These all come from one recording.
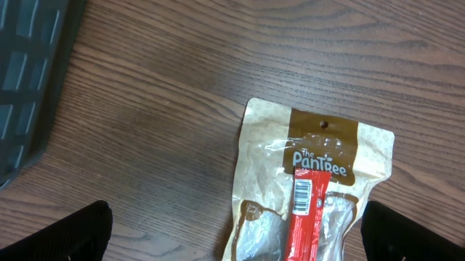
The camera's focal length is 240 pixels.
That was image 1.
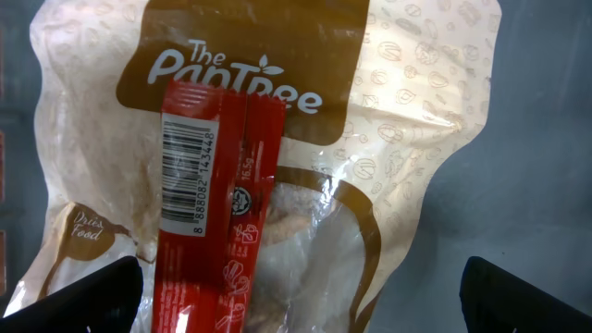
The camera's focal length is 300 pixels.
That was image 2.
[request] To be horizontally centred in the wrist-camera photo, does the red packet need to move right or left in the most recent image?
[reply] right
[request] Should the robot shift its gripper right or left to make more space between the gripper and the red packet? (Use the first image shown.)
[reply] left
